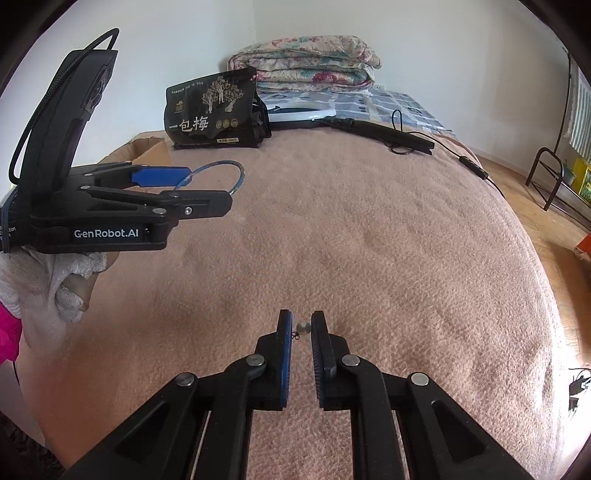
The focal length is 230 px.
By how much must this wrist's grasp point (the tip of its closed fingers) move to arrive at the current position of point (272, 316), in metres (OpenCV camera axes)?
(-0.019, 0.007, 0.031)

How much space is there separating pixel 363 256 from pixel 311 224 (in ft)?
0.197

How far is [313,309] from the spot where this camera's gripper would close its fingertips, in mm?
35

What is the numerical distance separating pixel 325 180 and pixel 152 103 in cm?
77.8

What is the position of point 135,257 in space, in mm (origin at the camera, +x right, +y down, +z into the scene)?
(-179, 1, 205)

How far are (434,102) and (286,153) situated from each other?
1483mm

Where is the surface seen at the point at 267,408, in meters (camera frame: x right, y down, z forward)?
(-0.010, 0.051, 0.063)

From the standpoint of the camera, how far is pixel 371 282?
174 millimetres

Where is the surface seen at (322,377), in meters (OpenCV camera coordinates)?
(0.009, 0.043, 0.073)

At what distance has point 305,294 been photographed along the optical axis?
171 mm

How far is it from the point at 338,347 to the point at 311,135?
0.415 meters

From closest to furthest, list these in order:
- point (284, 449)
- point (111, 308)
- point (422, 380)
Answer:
point (422, 380), point (284, 449), point (111, 308)

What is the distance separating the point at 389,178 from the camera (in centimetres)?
27.9

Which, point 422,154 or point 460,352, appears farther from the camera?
point 422,154

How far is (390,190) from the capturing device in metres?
0.259

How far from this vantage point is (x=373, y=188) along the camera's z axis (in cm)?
26.0

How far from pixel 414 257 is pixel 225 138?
0.370 metres

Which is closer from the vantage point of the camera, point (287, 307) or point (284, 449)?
point (284, 449)

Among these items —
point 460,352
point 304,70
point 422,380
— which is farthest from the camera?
point 304,70

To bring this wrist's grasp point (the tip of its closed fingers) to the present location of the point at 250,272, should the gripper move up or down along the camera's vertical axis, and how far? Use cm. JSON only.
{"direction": "up", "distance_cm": 2.4}

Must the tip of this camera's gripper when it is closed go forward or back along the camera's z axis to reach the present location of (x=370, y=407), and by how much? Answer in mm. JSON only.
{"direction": "back", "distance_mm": 76}

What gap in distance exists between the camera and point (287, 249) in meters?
0.200

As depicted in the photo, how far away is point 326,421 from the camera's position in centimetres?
11.0

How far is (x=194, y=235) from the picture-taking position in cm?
22.1

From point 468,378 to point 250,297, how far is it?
181 mm

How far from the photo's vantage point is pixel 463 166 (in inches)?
12.80

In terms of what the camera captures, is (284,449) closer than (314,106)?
Yes
